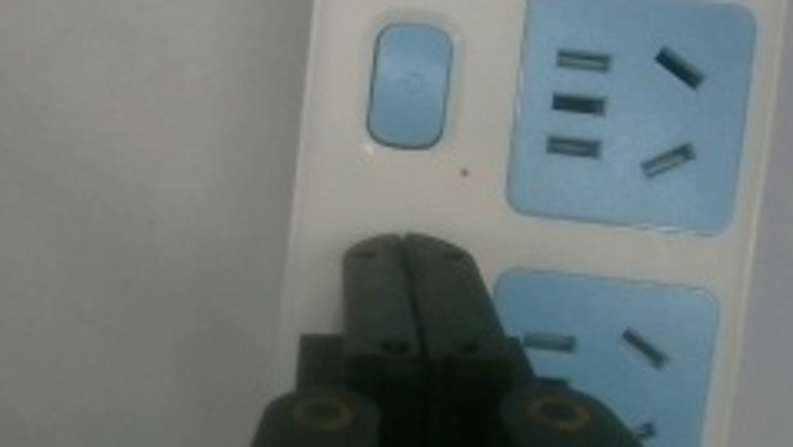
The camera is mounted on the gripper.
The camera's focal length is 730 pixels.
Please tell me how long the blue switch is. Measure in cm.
2 centimetres

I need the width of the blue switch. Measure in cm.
1 centimetre

